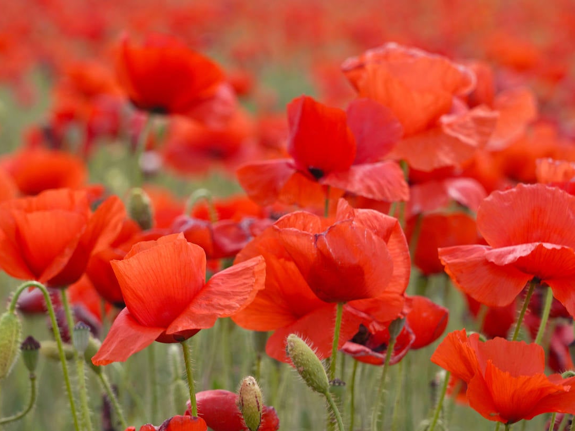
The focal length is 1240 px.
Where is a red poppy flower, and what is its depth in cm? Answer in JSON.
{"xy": [173, 295], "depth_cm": 38.1}
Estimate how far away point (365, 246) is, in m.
0.39
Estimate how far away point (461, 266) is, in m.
0.41
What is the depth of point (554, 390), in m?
0.37
